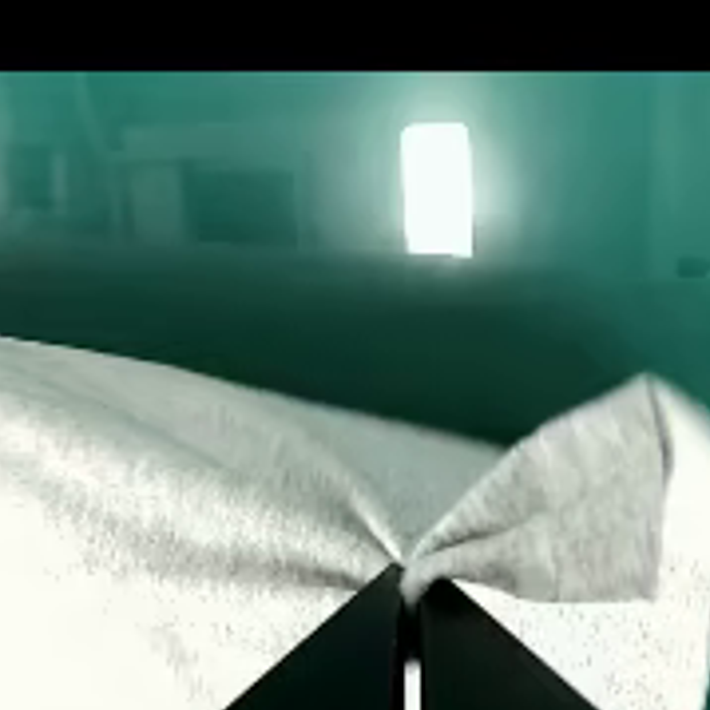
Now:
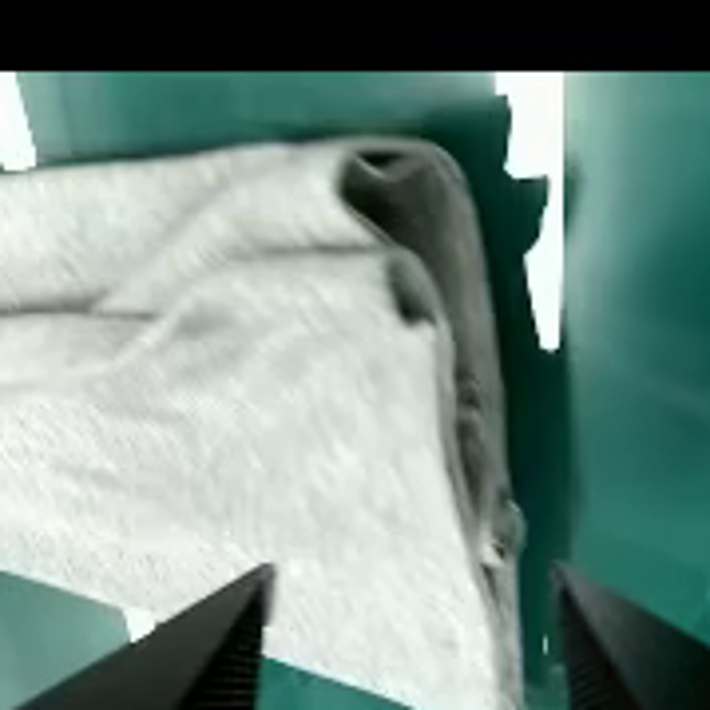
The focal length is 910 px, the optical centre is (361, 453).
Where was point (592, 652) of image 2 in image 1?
on the gripper
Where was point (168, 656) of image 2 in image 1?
on the gripper
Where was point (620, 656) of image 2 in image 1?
on the gripper
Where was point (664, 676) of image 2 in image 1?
on the gripper
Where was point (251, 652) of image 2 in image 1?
on the gripper
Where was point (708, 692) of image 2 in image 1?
on the gripper
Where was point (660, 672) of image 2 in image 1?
on the gripper
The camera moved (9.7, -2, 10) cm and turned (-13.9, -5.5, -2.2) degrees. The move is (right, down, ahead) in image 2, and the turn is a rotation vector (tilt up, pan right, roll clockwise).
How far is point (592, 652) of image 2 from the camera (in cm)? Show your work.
Same point in image 1: it moves with the camera, so can't triangulate
Depth: about 15.0 cm
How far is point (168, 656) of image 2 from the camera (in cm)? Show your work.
Same point in image 1: it moves with the camera, so can't triangulate
Depth: about 12.5 cm
